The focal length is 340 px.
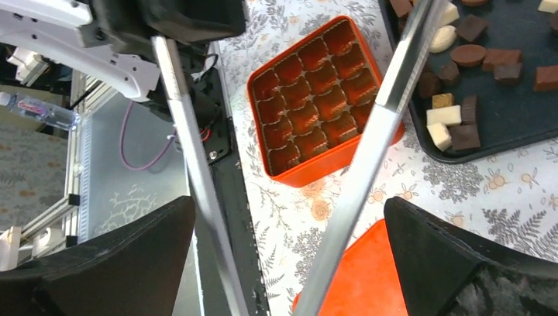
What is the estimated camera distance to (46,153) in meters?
2.169

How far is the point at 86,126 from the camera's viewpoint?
0.932 m

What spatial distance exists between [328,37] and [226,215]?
0.316 m

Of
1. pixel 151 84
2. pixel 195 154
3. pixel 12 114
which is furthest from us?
pixel 12 114

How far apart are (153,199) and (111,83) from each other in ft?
0.889

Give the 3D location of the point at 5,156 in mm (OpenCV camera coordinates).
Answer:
(-1583, -11, 1984)

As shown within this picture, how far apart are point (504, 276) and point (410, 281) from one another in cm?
5.7

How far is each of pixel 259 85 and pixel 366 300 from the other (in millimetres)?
339

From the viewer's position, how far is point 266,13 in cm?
63.4

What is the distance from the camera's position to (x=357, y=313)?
382 millimetres

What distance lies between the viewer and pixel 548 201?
1.030 feet

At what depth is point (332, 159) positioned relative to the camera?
0.422 metres

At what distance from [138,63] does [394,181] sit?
38.2 centimetres

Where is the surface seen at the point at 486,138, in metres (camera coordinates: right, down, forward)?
(0.228, -0.022, 0.359)

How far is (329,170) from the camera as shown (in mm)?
450

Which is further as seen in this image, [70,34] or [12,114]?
[12,114]

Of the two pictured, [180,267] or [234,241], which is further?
[234,241]

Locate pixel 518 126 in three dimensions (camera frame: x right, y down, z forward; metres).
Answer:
(0.255, -0.033, 0.345)

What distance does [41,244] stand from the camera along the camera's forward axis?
2.858ft

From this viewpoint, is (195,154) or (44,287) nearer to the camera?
(44,287)

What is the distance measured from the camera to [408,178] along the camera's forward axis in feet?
1.308

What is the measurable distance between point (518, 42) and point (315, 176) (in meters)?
0.286

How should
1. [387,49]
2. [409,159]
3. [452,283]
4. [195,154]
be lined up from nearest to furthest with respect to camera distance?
[452,283] < [195,154] < [409,159] < [387,49]
